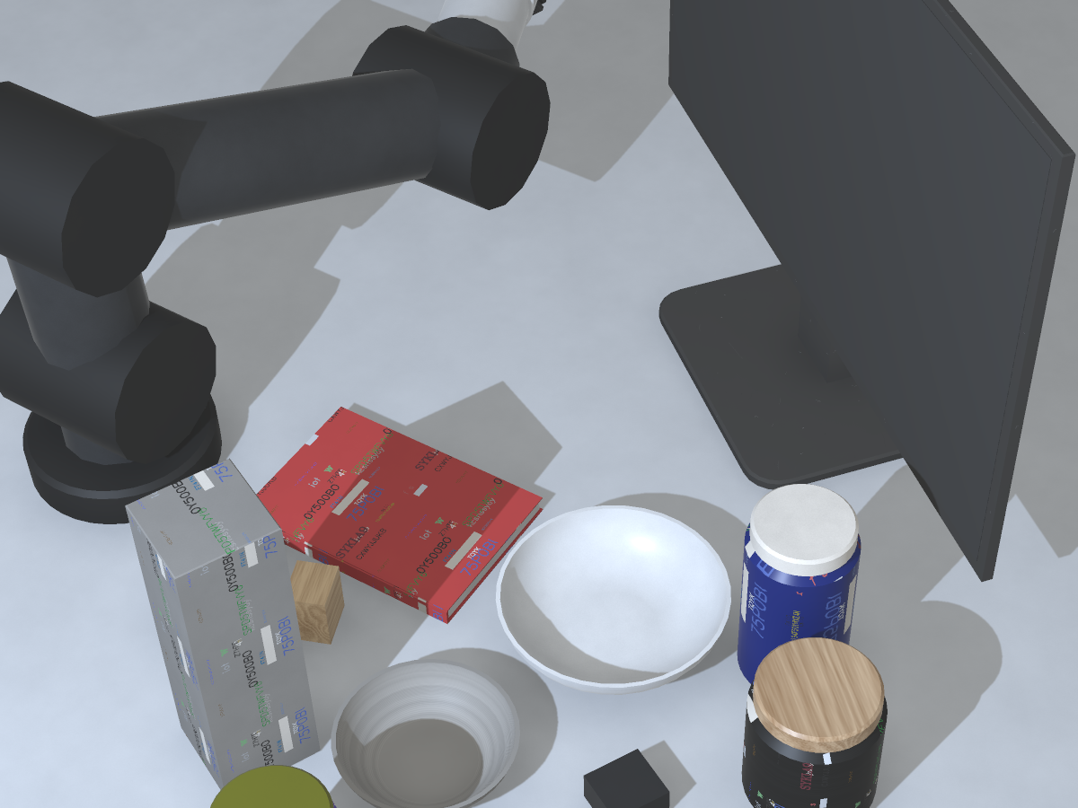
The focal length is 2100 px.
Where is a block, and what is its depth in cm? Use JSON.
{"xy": [317, 600], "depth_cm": 140.0}
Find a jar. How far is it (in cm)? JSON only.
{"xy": [797, 571], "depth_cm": 128.8}
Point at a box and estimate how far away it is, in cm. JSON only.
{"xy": [225, 621], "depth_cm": 123.2}
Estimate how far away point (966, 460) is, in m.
1.331
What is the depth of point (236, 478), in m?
1.237
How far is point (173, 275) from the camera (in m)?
1.697
